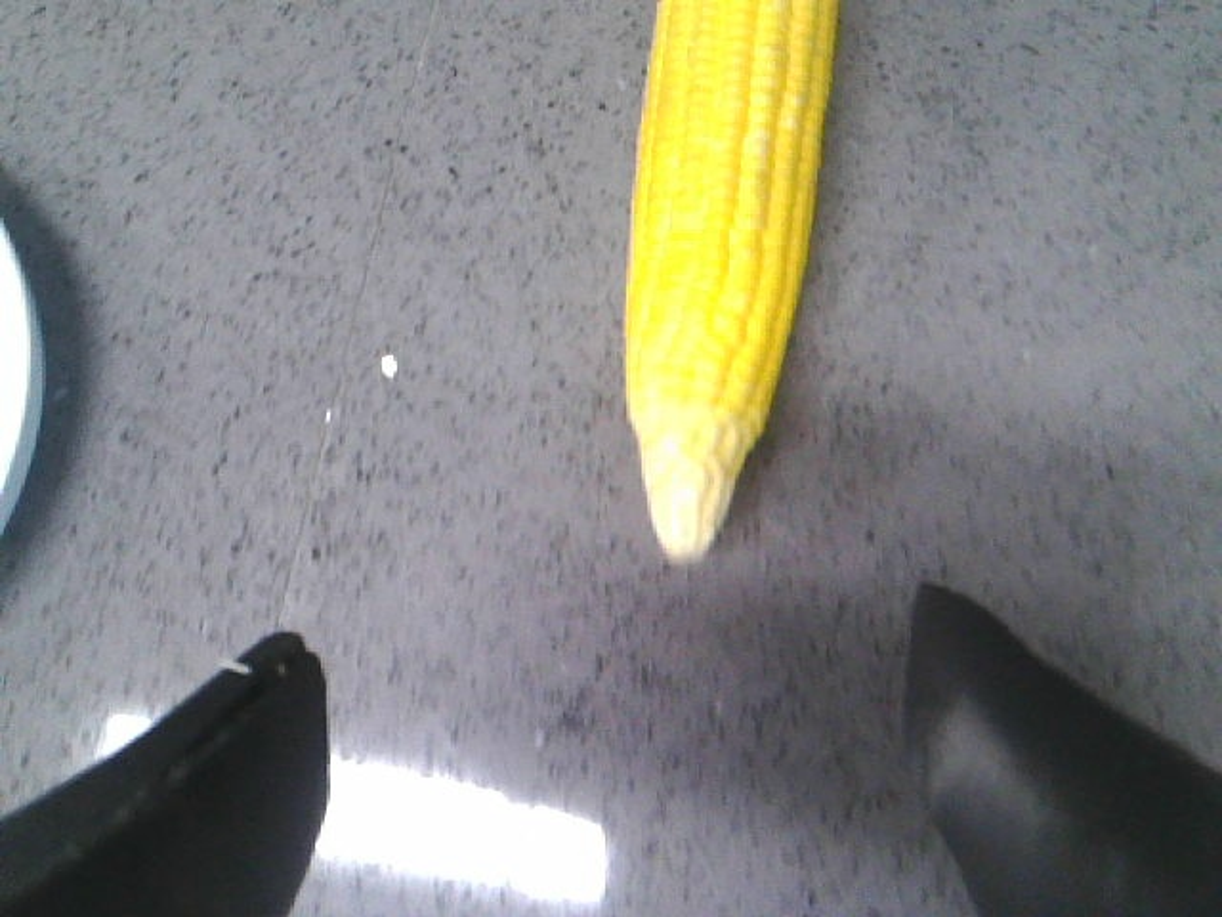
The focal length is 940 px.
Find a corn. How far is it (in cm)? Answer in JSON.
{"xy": [739, 67], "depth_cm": 24.0}
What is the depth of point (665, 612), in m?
0.255
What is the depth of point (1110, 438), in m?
0.263
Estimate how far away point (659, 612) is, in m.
0.255
